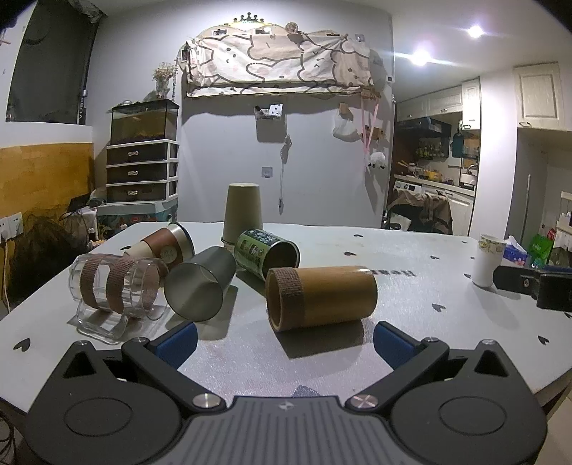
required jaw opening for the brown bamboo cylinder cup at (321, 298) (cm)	6
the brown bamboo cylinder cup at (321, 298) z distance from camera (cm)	28
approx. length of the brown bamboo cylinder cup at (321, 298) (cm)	13
